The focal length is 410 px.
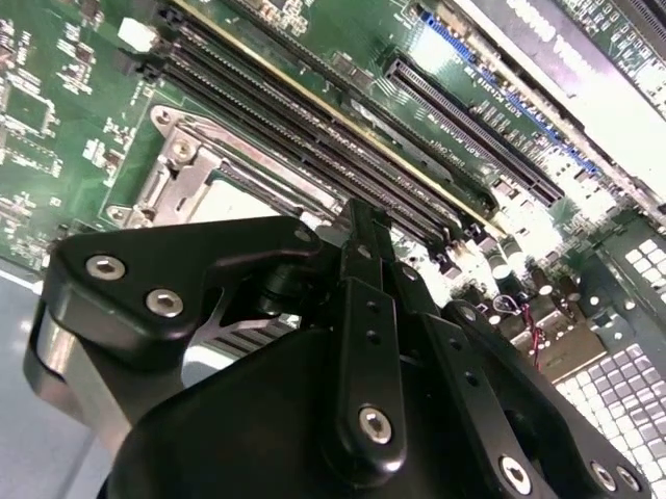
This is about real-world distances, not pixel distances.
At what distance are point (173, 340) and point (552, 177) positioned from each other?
164mm

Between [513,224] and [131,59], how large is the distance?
0.164m

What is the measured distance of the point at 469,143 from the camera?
0.153m

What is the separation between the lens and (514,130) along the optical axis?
16.0 cm

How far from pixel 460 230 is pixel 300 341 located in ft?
0.394

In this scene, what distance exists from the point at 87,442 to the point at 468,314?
0.566 feet

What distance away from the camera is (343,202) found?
18.2 cm

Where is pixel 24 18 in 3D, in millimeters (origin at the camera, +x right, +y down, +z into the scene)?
(-106, -79, 141)

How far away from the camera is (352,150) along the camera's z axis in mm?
166

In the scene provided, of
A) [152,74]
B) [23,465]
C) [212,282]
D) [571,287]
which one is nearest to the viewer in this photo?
[212,282]

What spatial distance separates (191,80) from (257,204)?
0.054 m

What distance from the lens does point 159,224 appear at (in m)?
0.186

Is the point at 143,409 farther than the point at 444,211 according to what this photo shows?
No

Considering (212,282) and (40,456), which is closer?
(212,282)

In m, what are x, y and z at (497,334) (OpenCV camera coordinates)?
(0.046, 0.024, 0.114)

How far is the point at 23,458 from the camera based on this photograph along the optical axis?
16.3cm

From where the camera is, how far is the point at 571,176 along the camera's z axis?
171 millimetres

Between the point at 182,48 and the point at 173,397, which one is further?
the point at 182,48

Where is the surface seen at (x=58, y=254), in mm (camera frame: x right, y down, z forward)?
(-47, 1, 70)

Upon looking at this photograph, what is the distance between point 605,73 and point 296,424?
0.089 metres

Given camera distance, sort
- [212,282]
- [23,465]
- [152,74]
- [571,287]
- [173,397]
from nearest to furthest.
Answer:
1. [173,397]
2. [212,282]
3. [152,74]
4. [23,465]
5. [571,287]

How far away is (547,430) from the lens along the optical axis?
0.087 metres

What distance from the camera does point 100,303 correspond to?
6.6cm
